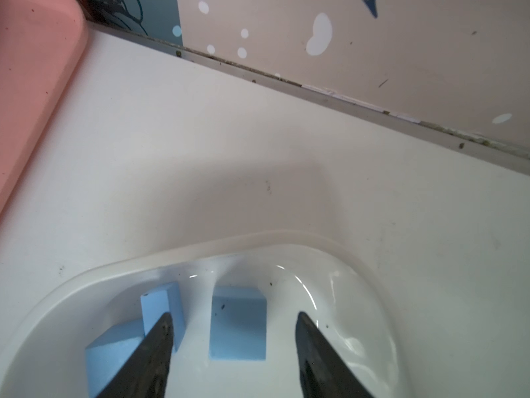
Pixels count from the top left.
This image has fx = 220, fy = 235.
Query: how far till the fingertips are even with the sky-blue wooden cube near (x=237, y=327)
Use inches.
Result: Roughly 0.6 inches.
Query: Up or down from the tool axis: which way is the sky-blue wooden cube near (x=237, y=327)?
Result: Down.
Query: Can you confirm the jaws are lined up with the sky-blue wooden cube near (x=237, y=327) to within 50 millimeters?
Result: yes
